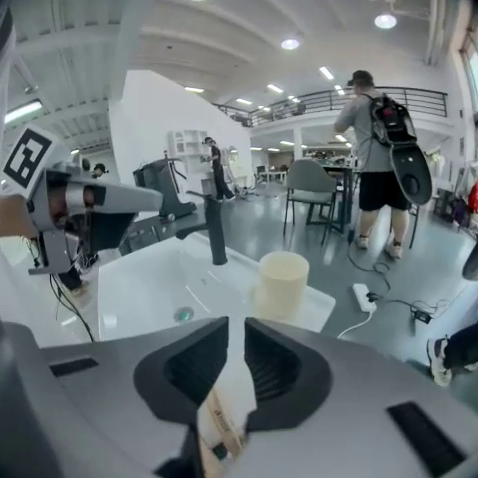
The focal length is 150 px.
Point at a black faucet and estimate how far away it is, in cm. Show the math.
Position in the image: (212, 223)
Edges: (177, 231), (221, 226)
Size in the image = sqrt((221 - 177)**2 + (231 - 226)**2) = 44 px
Real size ~ 10.8 cm
Distance = focal length * real size / size in the image = 150 * 10.8 / 44 = 36.8 cm
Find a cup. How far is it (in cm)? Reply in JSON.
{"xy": [281, 285], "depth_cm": 22.0}
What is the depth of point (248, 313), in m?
0.279
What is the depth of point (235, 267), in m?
0.404
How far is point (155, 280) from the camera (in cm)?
38.6
